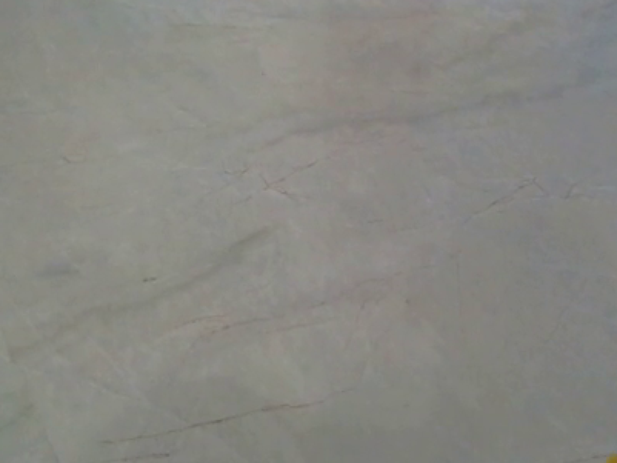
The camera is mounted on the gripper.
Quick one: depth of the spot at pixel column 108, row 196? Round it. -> Roughly 24 centimeters from the viewpoint.
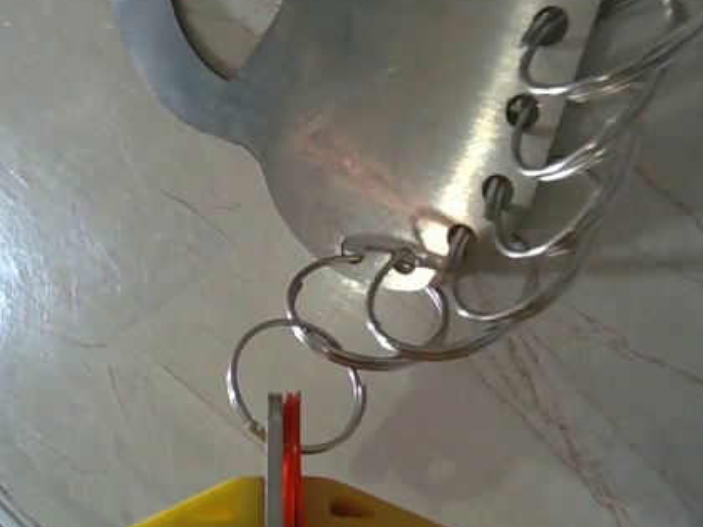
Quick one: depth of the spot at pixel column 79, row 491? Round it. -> Roughly 17 centimeters from the viewpoint.
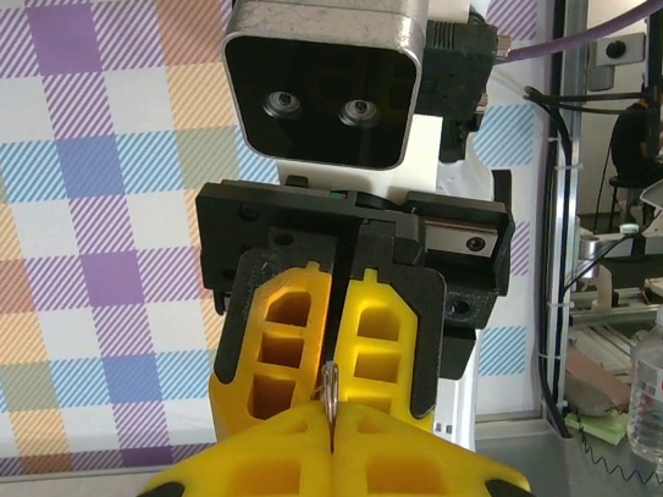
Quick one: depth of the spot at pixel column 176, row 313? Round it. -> Roughly 77 centimeters from the viewpoint.
